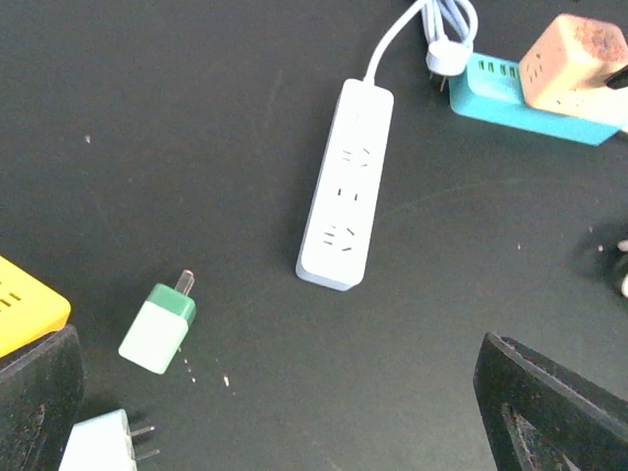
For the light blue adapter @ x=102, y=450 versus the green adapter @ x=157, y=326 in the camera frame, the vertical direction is down.
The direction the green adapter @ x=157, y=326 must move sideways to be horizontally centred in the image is right.
